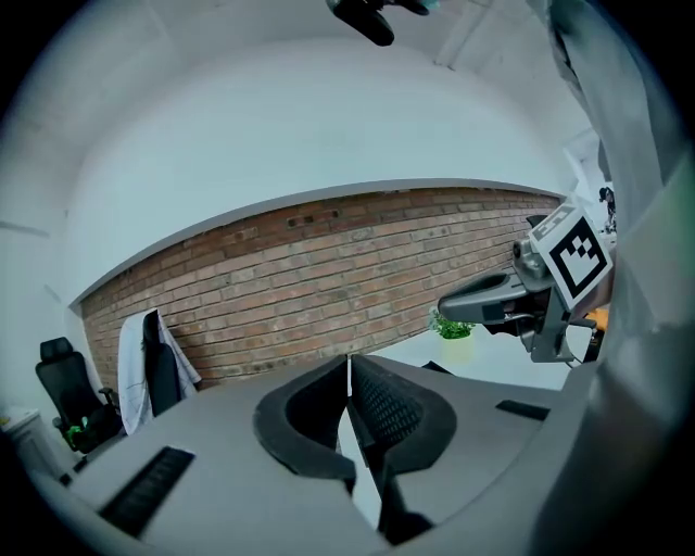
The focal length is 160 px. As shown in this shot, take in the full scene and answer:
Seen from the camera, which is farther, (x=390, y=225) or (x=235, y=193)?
(x=390, y=225)

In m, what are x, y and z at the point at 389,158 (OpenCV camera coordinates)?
(0.173, -0.515, 0.606)

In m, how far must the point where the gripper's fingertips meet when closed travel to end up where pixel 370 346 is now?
0.679

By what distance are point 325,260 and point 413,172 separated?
21.85 inches

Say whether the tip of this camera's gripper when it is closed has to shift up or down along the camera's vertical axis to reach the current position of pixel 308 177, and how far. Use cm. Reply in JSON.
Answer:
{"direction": "up", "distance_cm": 43.3}

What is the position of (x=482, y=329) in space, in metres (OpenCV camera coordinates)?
(0.575, 0.226, 0.575)

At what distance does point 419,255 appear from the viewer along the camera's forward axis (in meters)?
0.778

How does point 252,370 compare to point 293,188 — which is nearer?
point 293,188

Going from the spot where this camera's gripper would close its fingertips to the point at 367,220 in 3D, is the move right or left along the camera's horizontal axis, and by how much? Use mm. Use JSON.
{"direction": "right", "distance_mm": 78}

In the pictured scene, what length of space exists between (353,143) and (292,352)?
95.0 centimetres

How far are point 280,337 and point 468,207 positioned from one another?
1.265 metres

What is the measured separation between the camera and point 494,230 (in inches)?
34.38

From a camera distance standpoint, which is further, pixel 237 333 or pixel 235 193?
pixel 237 333

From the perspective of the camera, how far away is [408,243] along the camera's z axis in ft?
2.531

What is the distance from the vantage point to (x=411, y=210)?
78.0cm

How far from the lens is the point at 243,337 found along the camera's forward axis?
2.137ft

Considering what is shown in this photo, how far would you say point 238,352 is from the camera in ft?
2.117

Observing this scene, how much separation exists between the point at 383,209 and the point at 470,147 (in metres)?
0.702

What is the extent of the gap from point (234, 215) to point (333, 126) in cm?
57.6

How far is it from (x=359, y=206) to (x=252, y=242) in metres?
0.522

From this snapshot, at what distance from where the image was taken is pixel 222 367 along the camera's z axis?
2.069ft

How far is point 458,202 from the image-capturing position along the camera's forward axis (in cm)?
83.0

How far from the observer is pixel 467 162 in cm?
67.5

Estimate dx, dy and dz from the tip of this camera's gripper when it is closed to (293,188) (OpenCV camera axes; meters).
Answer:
(-0.215, -0.385, 0.442)

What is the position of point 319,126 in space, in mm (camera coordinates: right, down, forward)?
(-128, -661, 563)
